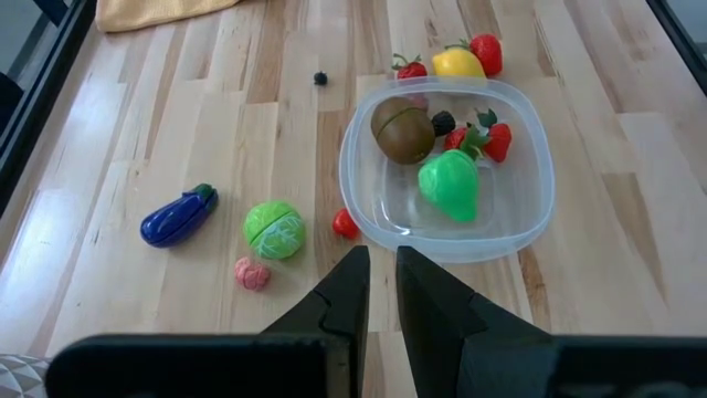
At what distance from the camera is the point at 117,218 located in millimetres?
344

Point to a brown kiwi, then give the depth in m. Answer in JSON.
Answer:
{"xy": [402, 131], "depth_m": 0.324}

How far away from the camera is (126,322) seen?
0.983 feet

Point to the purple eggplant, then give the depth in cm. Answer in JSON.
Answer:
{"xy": [177, 216], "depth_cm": 31.4}

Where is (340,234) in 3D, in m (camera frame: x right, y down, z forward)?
(-0.014, 0.029, 0.319)

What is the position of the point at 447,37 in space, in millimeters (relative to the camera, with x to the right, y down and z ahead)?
(108, -195, 421)

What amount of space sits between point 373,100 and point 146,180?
0.820ft

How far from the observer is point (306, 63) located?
1.369ft

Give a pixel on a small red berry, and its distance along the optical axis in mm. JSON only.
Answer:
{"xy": [345, 224], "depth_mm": 314}

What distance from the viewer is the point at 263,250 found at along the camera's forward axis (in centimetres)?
29.3

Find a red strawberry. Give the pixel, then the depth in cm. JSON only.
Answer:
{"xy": [496, 140], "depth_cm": 33.3}

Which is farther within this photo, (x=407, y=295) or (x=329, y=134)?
(x=329, y=134)

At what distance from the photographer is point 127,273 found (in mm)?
318

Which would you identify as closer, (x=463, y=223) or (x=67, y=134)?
(x=463, y=223)

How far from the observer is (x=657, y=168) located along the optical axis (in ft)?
1.076

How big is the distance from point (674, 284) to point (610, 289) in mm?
50

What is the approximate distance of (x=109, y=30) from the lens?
1.540 feet

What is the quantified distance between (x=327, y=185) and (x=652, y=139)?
0.316 m

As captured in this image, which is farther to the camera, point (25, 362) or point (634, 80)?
point (634, 80)

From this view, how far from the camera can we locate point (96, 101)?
16.39 inches

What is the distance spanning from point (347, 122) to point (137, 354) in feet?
1.165

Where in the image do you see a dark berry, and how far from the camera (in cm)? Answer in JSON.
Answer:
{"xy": [443, 122], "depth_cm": 34.7}
